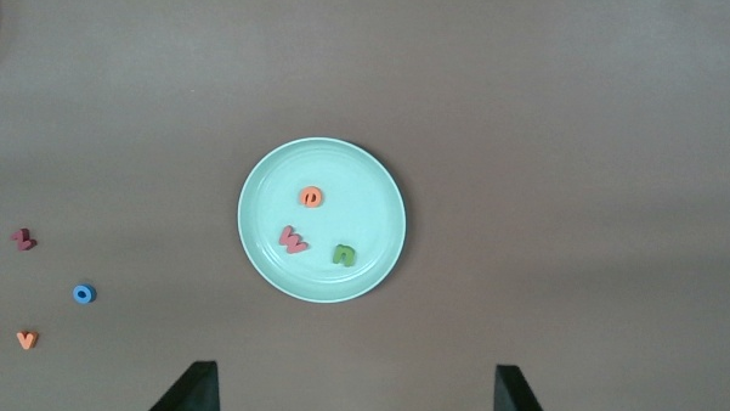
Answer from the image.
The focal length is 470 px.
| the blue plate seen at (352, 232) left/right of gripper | Left |
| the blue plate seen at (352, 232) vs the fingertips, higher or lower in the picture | Higher |
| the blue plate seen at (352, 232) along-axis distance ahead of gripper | 403 mm |
